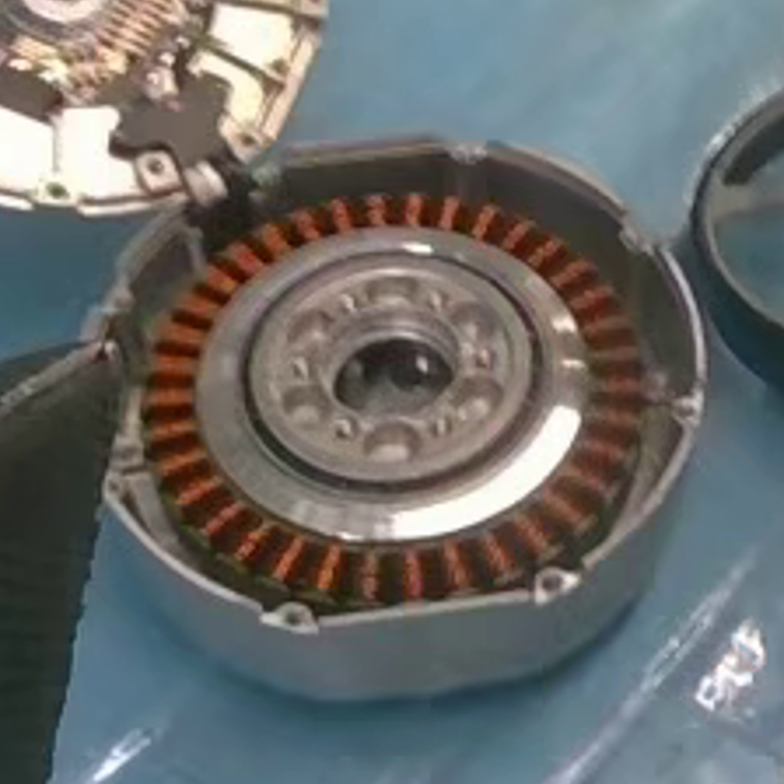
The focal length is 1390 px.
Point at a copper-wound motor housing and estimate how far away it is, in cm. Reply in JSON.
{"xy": [411, 418], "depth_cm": 20.3}
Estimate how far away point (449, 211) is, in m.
0.23
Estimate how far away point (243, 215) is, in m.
0.23
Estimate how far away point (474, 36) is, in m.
0.31
